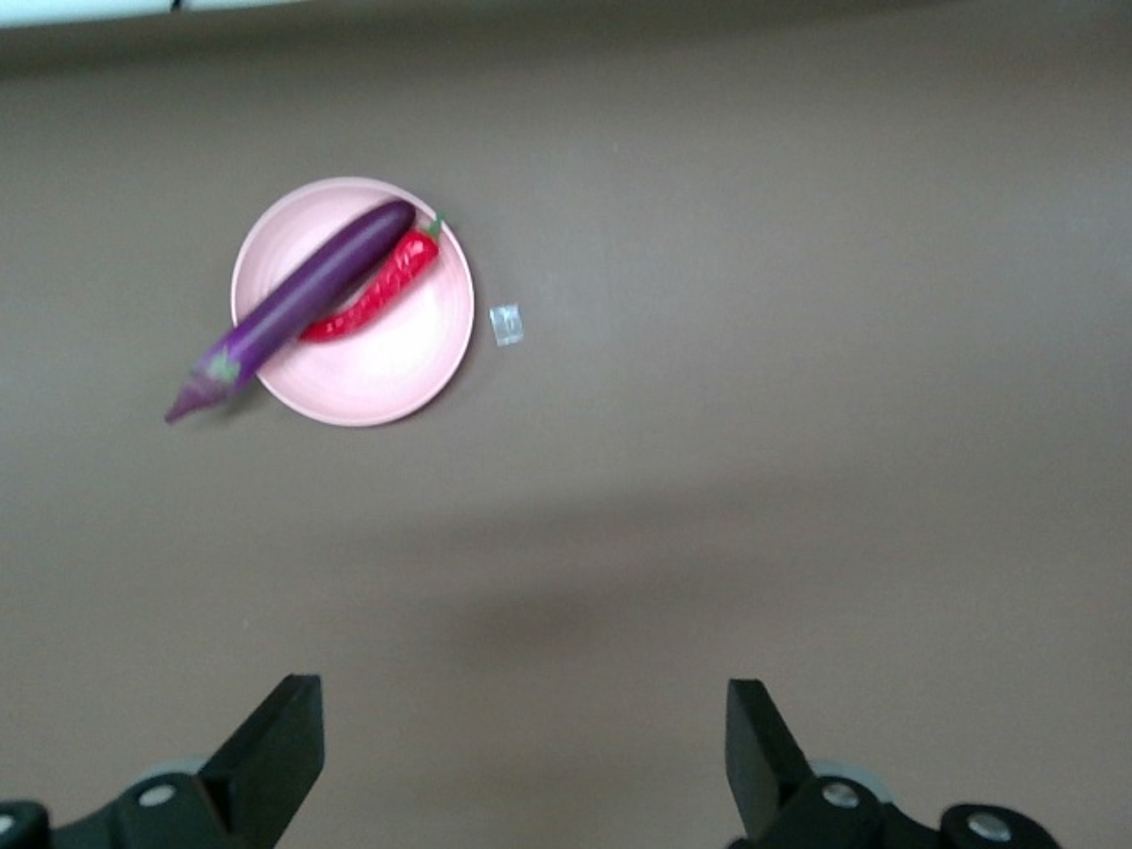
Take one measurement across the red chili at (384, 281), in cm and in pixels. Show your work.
Actual size ≈ 13.8 cm
Opposite edges: (320, 342), (439, 229)
Size in pixels = √((439 − 320)² + (342 − 229)²) = 164 px
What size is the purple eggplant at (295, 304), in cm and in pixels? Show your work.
Actual size ≈ 25.6 cm
Opposite edges: (167, 422), (407, 202)
Size in pixels = √((407 − 167)² + (422 − 202)²) = 326 px
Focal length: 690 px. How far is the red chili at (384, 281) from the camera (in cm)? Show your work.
Depth = focal length × actual size ÷ size in pixels = 690 × 13.8 ÷ 164 = 58.1 cm
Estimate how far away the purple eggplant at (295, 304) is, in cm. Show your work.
Depth = focal length × actual size ÷ size in pixels = 690 × 25.6 ÷ 326 = 54.2 cm
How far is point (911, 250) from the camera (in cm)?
58.0
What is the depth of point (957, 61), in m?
0.568
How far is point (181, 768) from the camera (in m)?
0.611
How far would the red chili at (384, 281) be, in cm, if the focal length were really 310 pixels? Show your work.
Depth = focal length × actual size ÷ size in pixels = 310 × 13.8 ÷ 164 = 26.1 cm
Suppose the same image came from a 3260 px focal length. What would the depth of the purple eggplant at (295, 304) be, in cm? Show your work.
Depth = focal length × actual size ÷ size in pixels = 3260 × 25.6 ÷ 326 = 256.0 cm
